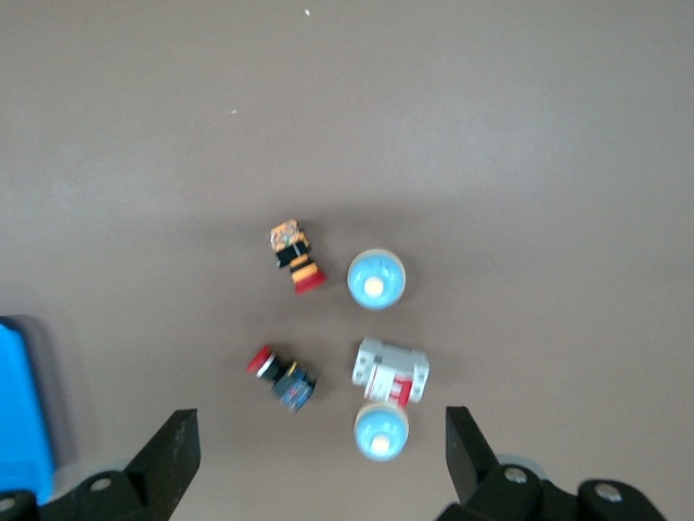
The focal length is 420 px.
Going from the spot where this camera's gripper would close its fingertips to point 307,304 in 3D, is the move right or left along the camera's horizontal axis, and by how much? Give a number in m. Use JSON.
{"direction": "left", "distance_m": 0.038}

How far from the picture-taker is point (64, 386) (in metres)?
0.555

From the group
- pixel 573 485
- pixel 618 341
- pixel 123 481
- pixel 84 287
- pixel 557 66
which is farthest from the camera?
pixel 84 287

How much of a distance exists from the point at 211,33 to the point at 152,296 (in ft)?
1.022

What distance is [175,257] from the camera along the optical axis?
1.644 feet

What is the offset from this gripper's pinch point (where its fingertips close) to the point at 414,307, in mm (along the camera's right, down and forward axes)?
(85, -8, 312)

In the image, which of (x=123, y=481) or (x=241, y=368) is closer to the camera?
(x=123, y=481)

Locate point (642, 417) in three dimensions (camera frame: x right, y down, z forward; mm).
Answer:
(329, 174, 465)

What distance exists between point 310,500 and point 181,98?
51.6 cm

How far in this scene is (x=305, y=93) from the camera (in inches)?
17.62

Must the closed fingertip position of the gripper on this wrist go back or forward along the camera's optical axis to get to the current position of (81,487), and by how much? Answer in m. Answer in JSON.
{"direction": "back", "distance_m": 0.061}

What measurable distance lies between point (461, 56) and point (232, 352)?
1.375ft

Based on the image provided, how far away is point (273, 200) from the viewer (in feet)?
1.554

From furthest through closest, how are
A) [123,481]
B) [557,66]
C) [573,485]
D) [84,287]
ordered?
1. [84,287]
2. [573,485]
3. [557,66]
4. [123,481]

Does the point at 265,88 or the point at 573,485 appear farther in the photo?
the point at 573,485

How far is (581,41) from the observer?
0.405 meters

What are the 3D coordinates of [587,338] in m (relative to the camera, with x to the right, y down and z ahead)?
(0.261, 0.083, 0.457)

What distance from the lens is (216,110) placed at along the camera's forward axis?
462mm

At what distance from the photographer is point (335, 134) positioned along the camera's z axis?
1.482 feet

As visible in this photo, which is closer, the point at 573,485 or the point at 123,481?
the point at 123,481

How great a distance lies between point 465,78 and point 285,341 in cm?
35.1

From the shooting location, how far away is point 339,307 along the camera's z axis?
487 mm

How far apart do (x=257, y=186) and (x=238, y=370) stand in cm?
22.7

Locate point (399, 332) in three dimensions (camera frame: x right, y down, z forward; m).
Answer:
(0.058, 0.081, 0.484)

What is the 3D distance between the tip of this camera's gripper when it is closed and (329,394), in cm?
36.1

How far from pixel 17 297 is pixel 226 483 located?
1.191 ft

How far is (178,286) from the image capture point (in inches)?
19.97
